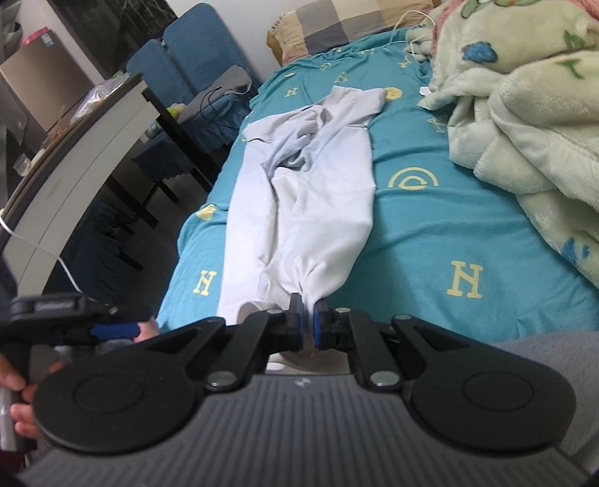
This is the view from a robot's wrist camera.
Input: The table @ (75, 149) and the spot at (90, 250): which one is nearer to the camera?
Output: The closer one is the table @ (75, 149).
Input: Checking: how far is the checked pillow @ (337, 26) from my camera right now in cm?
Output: The depth is 88.0cm.
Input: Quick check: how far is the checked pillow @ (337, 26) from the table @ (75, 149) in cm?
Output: Looks like 102.6cm.
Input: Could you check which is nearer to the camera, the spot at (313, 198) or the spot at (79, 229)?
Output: Going with the spot at (313, 198).
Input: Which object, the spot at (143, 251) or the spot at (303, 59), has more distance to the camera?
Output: It's the spot at (143, 251).
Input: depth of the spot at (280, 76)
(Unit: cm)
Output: Its depth is about 96.9cm.
